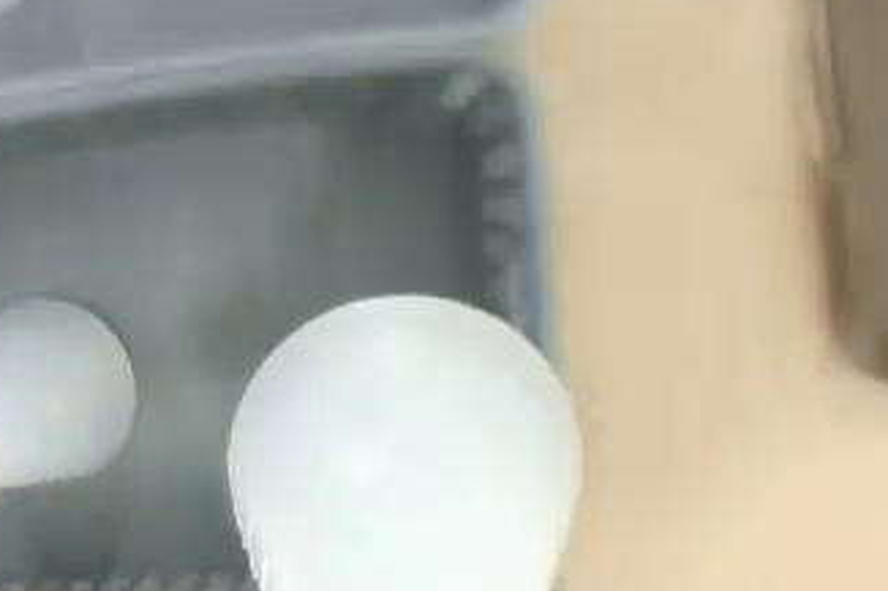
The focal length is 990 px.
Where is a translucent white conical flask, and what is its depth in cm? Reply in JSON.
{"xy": [407, 437], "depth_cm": 17.7}
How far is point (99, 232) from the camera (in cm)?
43.2
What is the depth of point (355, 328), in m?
0.203
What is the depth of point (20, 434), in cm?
35.9
